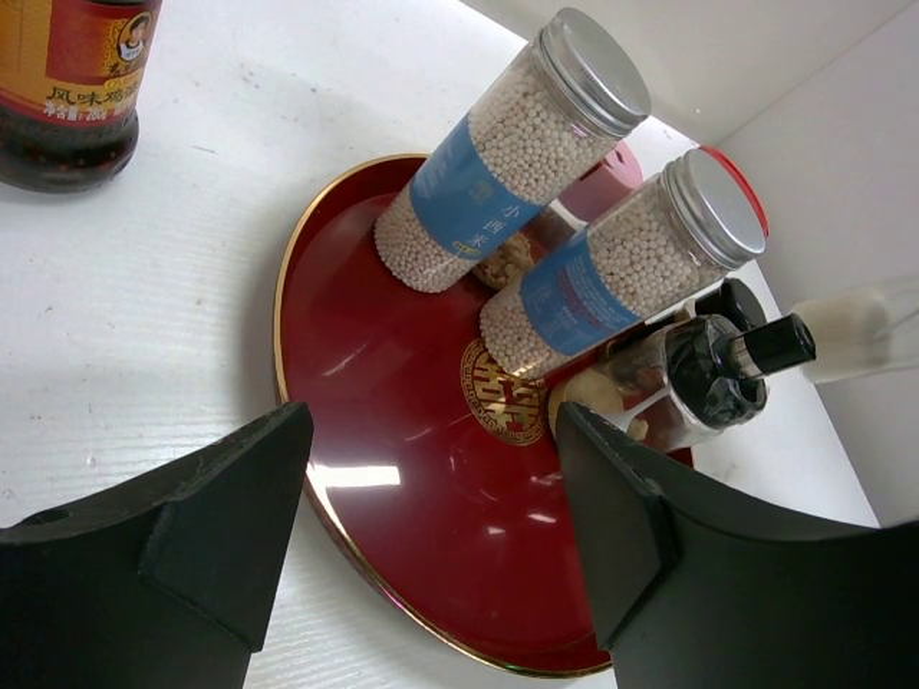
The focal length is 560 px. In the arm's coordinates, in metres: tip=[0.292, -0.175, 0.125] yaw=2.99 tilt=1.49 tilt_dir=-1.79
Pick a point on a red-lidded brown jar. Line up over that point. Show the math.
Red-lidded brown jar: at (72, 53)
Going straight down, the gripper lands at: (272, 517)
Offset right in the image ≈ -0.115 m
Offset up in the image ≈ 0.107 m
Image right, in the arm's axes = (cos(yaw), sin(yaw)) = (cos(2.99), sin(2.99)) = (-0.989, 0.151)
Image up, in the arm's axes = (-sin(yaw), cos(yaw)) = (-0.151, -0.989)
Move = offset right · image right + offset up · image up = -0.115 · (-0.989, 0.151) + 0.107 · (-0.151, -0.989) = (0.098, -0.123) m
Target = tip + move = (0.292, -0.175) + (0.098, -0.123) = (0.390, -0.298) m
Distance to move = √(0.098² + (-0.123)²) = 0.157 m
Lined up before the move (within 0.02 m)? 0.157 ≥ 0.02, so no
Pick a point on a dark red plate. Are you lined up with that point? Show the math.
Dark red plate: at (435, 487)
Going straight down, the gripper lands at: (272, 517)
Offset right in the image ≈ 0.078 m
Offset up in the image ≈ 0.028 m
Image right, in the arm's axes = (cos(yaw), sin(yaw)) = (cos(2.99), sin(2.99)) = (-0.989, 0.151)
Image up, in the arm's axes = (-sin(yaw), cos(yaw)) = (-0.151, -0.989)
Move = offset right · image right + offset up · image up = 0.078 · (-0.989, 0.151) + 0.028 · (-0.151, -0.989) = (-0.081, -0.016) m
Target = tip + move = (0.292, -0.175) + (-0.081, -0.016) = (0.211, -0.191) m
Distance to move = √((-0.081)² + (-0.016)²) = 0.083 m
Lined up (within 0.02 m)? 0.083 ≥ 0.02, so no
